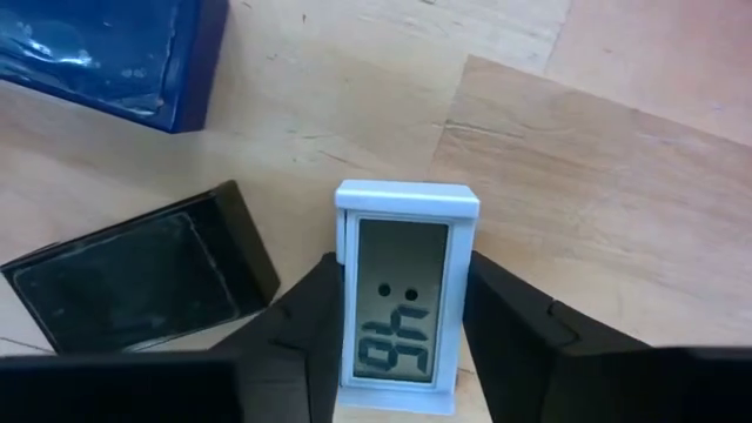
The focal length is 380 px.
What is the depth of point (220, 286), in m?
0.098
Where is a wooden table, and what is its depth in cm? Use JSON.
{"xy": [610, 176], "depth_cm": 10.8}
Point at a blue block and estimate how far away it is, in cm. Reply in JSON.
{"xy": [112, 53], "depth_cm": 8.3}
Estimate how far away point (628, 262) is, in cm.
11.5
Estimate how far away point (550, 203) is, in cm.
11.0
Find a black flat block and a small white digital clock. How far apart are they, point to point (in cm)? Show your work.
Black flat block: at (135, 281), depth: about 9.8 cm
Small white digital clock: at (405, 294), depth: about 10.0 cm
Offset across the image: about 7.0 cm
Depth offset = 10.0 - 9.8 = 0.2 cm
Straight-line distance = sqrt(offset across the image^2 + depth offset^2) = sqrt(7.0^2 + 0.2^2) = 7.0 cm
